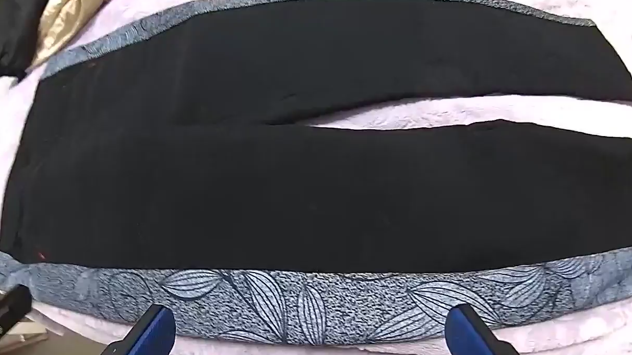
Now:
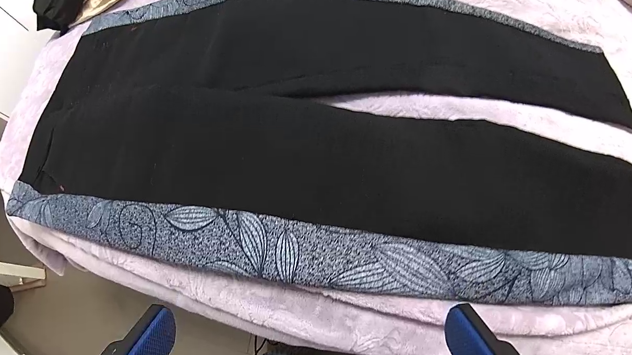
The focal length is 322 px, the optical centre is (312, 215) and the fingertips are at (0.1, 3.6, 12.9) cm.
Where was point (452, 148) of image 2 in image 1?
[472, 157]
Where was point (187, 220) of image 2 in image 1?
[186, 287]
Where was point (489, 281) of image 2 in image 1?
[534, 302]
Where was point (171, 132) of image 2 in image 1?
[150, 183]
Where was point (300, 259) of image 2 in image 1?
[328, 318]
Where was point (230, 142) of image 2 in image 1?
[221, 189]
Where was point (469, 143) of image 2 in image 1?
[489, 148]
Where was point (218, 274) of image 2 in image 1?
[235, 342]
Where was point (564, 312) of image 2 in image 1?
[602, 312]
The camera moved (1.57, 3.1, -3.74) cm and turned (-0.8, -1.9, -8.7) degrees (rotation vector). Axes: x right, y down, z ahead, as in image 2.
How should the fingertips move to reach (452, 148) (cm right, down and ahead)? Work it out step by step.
In image 1: (472, 157)
Lens distortion: too large to triangulate
Depth ~ 24.9 cm
Right of the camera ~ 11.8 cm
Down from the camera ~ -5.6 cm
Offset = (right, down, depth) - fingertips = (11.8, -5.6, 24.9) - (0.1, 3.6, 12.9) = (11.7, -9.2, 12.0) cm
Between the fingers? no
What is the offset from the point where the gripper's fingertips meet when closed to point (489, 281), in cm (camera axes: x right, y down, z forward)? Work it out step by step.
In image 1: (534, 302)
Lens distortion: too large to triangulate
Depth ~ 21.2 cm
Right of the camera ~ 13.3 cm
Down from the camera ~ 5.0 cm
Offset = (right, down, depth) - fingertips = (13.3, 5.0, 21.2) - (0.1, 3.6, 12.9) = (13.2, 1.4, 8.3) cm
Between the fingers? no
